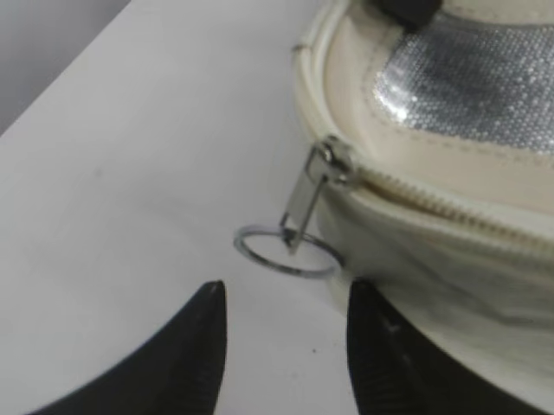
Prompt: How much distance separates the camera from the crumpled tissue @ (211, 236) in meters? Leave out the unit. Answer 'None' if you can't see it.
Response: None

